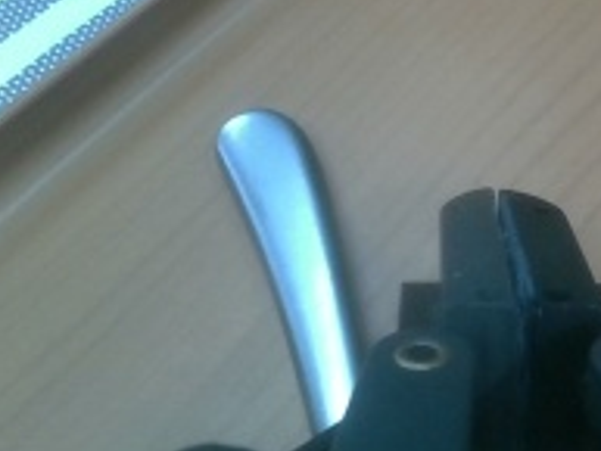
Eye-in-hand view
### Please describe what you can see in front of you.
A shiny silver handle, probably from a piece of cutlery, lies on a light brown surface with a wood-like grain, and its lower end is hidden behind my dark gripper. In the top left corner there is part of something with a blue and white pattern and a pale edge.

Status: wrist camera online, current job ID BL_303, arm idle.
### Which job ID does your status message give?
The current job ID is BL_303.

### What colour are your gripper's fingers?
Black or very dark grey.

### Distance of the spot at pixel <568, 101> from the lens in millimeters? Just the number.
139

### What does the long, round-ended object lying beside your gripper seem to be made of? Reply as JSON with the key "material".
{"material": "metal"}

